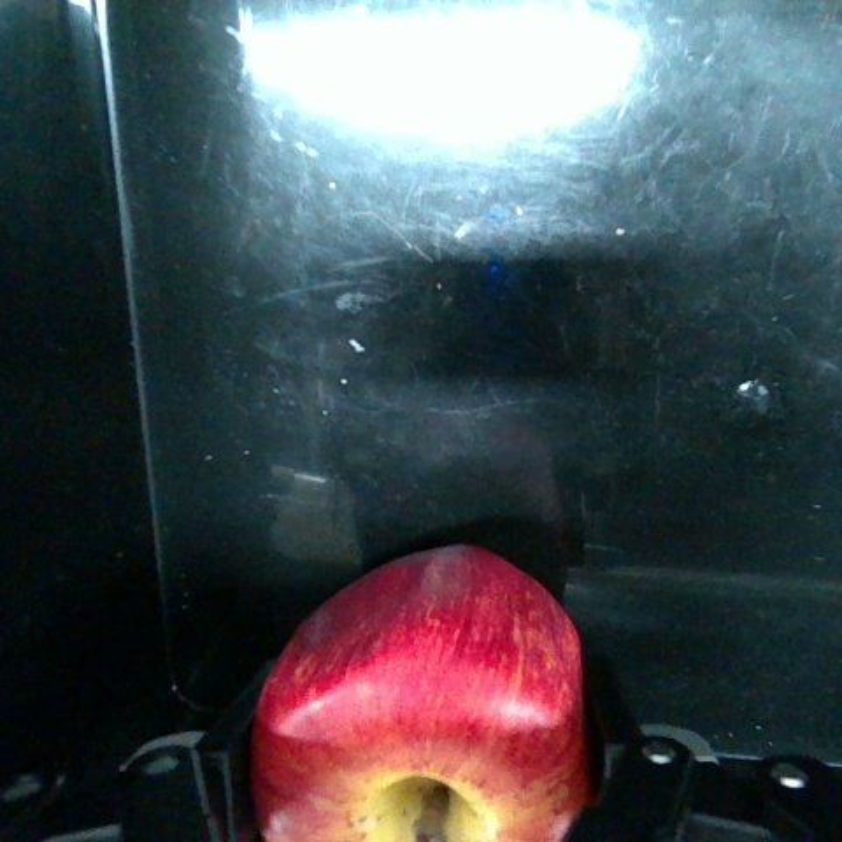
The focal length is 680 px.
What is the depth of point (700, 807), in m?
0.105
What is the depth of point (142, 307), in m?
0.162
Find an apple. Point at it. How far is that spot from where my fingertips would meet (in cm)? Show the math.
Where the fingertips would meet: at (439, 685), depth ≈ 16.4 cm
Apple: at (420, 718), depth ≈ 11.3 cm
Ahead = object depth - fingertip depth = 11.3 - 16.4 = -5.1 cm
Right of the fingertips ≈ 0.0 cm
Down from the fingertips ≈ -1.4 cm
Straight-line distance = √(ahead² + right² + down²) = √((-5.1)² + 0.0² + (-1.4)²) = 5.3 cm
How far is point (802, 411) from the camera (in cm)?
16.3
